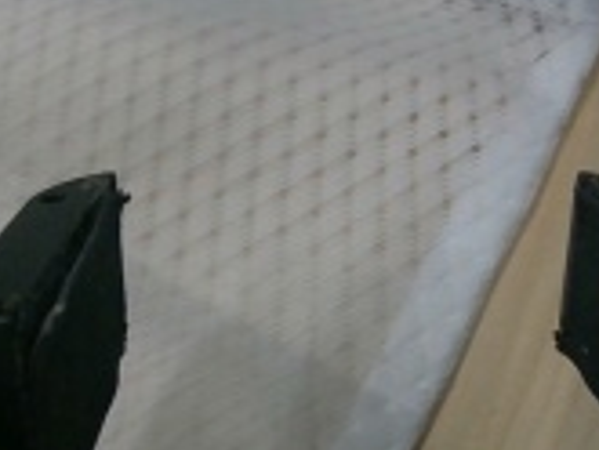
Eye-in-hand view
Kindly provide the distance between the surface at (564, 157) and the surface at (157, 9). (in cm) 9.3cm
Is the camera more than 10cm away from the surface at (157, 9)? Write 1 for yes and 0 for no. 1
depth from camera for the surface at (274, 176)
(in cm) 15.3cm
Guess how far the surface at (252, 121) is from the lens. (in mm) 159mm
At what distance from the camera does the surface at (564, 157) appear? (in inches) 6.4in
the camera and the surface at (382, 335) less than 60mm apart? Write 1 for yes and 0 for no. 0
